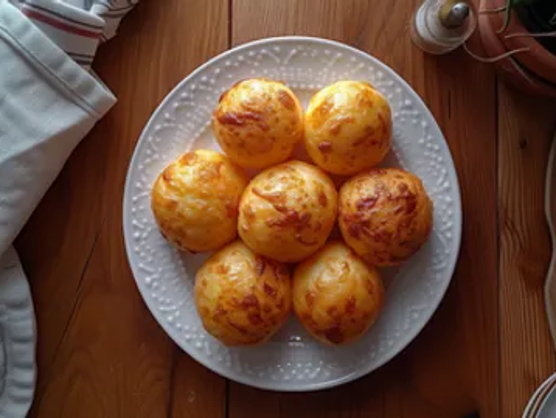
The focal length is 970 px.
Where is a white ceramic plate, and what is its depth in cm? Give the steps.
Location: (180, 268)
Endpoints: (258, 41), (320, 386)
Size in pixels = sqrt((320 - 258)^2 + (386 - 41)^2) = 351 px
Physical size: about 25.0 cm
Depth = focal length * physical size / size in pixels = 970 * 25.0 / 351 = 69.1 cm
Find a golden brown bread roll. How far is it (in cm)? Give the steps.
Location: (243, 296)
Endpoints: (213, 255), (271, 336)
Size in pixels = sqrt((271 - 213)^2 + (336 - 255)^2) = 100 px
Physical size: about 6.6 cm
Depth = focal length * physical size / size in pixels = 970 * 6.6 / 100 = 64.0 cm
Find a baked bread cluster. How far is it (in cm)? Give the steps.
Location: (294, 213)
Endpoints: (232, 344), (353, 83)
Size in pixels = sqrt((353 - 232)^2 + (344 - 83)^2) = 288 px
Physical size: about 19.1 cm
Depth = focal length * physical size / size in pixels = 970 * 19.1 / 288 = 64.3 cm
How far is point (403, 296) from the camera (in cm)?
68.8
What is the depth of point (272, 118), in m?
0.64
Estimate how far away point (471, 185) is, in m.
0.72
